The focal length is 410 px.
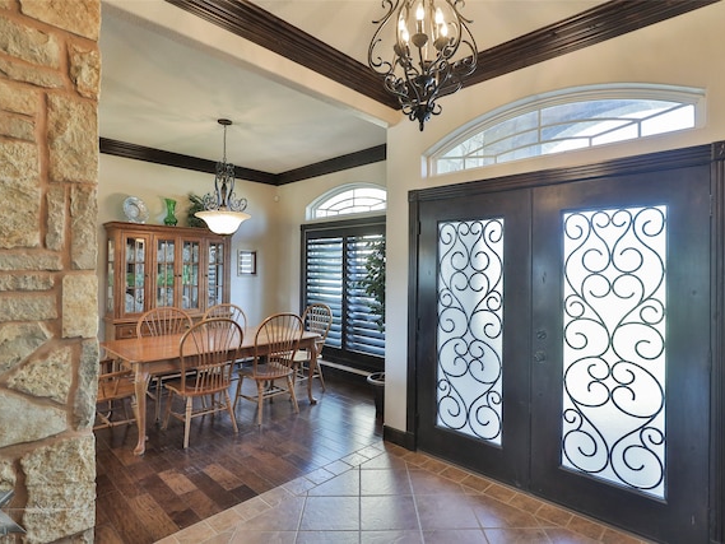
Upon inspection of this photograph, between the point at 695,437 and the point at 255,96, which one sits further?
the point at 255,96

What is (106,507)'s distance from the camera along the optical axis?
2.55m

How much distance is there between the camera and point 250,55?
2515 millimetres

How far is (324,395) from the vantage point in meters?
4.84

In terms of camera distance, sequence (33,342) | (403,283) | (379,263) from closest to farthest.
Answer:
1. (33,342)
2. (403,283)
3. (379,263)

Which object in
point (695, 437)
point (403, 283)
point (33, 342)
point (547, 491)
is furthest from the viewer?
point (403, 283)

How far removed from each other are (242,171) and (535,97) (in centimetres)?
451

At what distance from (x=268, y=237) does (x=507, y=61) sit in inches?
178

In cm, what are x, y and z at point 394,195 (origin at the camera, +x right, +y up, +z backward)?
(27, 64, -348)

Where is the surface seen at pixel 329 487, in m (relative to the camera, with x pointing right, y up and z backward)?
(-0.22, -1.45, -2.79)

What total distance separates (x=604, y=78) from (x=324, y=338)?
3.54 m

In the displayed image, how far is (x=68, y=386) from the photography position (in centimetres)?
129

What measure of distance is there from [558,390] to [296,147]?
13.1 ft

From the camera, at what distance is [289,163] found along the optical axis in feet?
19.5

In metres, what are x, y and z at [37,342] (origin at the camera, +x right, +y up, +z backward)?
(-0.95, -0.21, -1.24)

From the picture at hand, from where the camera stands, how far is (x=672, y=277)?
2150 mm

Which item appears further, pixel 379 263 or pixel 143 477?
pixel 379 263

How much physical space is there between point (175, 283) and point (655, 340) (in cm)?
491

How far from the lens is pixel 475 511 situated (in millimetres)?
2492

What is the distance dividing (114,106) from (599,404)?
15.1 feet

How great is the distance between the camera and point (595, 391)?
7.91 ft

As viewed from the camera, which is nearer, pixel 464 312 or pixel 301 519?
pixel 301 519

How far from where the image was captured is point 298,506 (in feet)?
8.42
